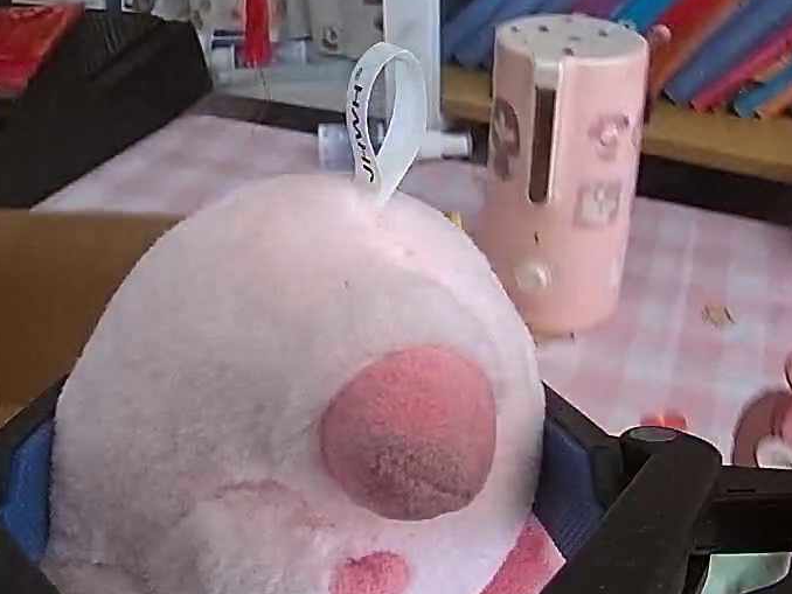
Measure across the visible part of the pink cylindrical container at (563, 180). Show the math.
Real size ≈ 8.0 cm
Edges: (486, 166), (634, 188)
Apparent size = √((634 − 486)² + (188 − 166)²) = 150 px
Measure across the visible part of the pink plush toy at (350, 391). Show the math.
Real size ≈ 6.1 cm
Edges: (58, 403), (543, 384)
Apparent size = √((543 − 58)² + (403 − 384)²) = 485 px
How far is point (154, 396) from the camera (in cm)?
9.7
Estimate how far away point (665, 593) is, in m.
0.062
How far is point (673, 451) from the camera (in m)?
0.087
